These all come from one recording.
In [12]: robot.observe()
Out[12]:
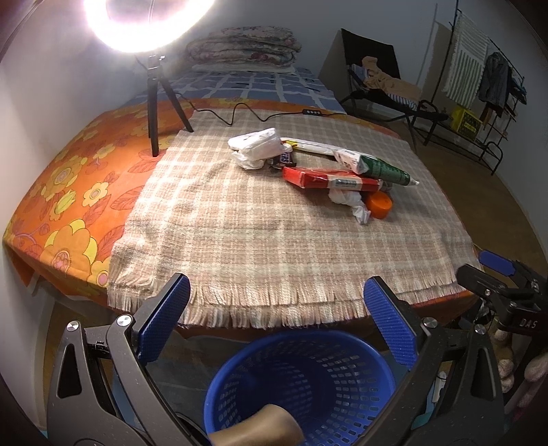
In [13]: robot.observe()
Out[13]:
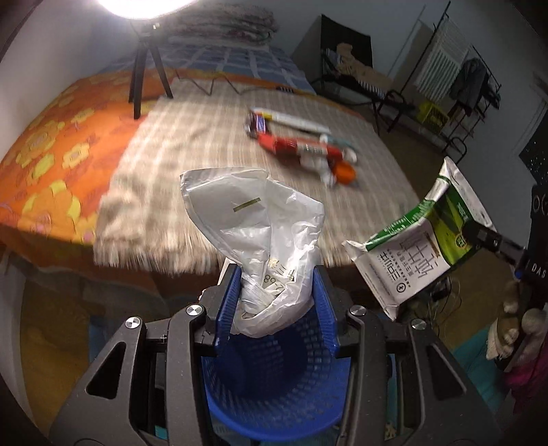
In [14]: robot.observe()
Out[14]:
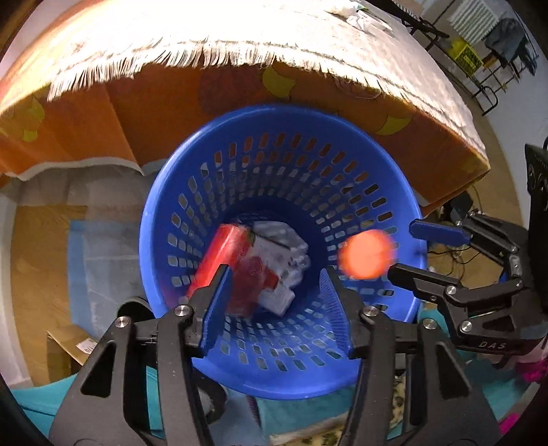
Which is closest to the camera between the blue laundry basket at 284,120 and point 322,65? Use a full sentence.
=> In the comparison between the blue laundry basket at 284,120 and point 322,65, the closer to the camera is point 322,65.
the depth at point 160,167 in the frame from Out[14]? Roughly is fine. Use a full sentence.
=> The camera is separated from point 160,167 in the frame from Out[14] by 26 cm.
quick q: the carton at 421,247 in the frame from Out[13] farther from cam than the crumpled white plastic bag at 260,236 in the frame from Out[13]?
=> Yep
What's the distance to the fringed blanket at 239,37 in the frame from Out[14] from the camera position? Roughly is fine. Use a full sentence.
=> The distance between the lens and the fringed blanket at 239,37 in the frame from Out[14] is 12 cm.
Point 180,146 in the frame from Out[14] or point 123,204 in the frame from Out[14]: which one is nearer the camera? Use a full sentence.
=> Of point 180,146 in the frame from Out[14] and point 123,204 in the frame from Out[14], the one in front from the camera's view is point 180,146 in the frame from Out[14].
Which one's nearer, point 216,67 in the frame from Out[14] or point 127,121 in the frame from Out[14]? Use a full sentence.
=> Of point 216,67 in the frame from Out[14] and point 127,121 in the frame from Out[14], the shallower in depth is point 216,67 in the frame from Out[14].
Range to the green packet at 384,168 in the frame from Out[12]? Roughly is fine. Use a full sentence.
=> The green packet at 384,168 in the frame from Out[12] has a depth from the camera of 30 cm.
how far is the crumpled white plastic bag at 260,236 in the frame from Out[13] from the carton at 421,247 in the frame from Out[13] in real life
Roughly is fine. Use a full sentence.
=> The distance of the carton at 421,247 in the frame from Out[13] from the crumpled white plastic bag at 260,236 in the frame from Out[13] is about 15 cm.
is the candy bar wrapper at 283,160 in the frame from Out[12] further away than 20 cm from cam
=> Yep
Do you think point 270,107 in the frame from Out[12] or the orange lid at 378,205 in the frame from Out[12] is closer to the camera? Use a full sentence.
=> Looking at point 270,107 in the frame from Out[12] and the orange lid at 378,205 in the frame from Out[12], what sits nearer the lens is the orange lid at 378,205 in the frame from Out[12].
